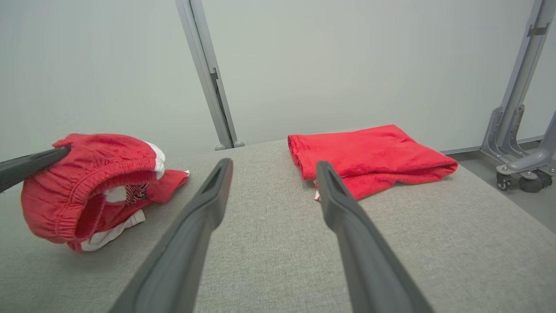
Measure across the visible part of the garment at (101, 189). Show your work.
Physical size ≈ 12.6 cm
Endpoints: (67, 136), (124, 224)
Apparent size = √((124 − 67)² + (224 − 136)²) = 105 px
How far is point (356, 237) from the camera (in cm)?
6.8
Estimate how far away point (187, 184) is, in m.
0.351
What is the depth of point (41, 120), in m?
0.672
